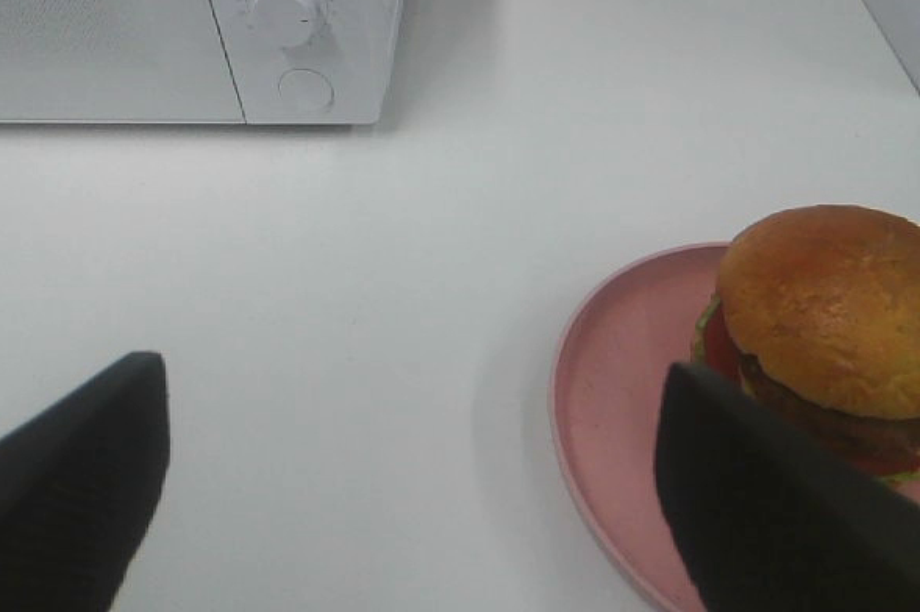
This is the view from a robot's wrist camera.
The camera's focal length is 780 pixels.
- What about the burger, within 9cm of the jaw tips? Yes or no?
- no
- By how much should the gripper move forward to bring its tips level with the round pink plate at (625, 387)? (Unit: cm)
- 21.1cm
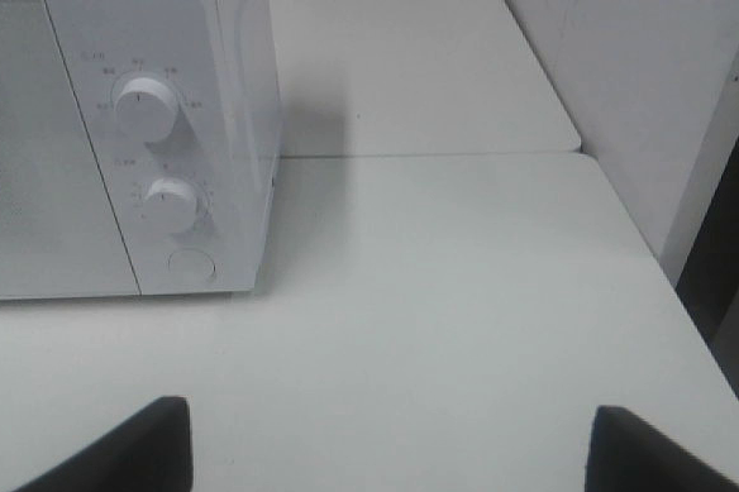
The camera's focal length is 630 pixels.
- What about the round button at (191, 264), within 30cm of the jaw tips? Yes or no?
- no
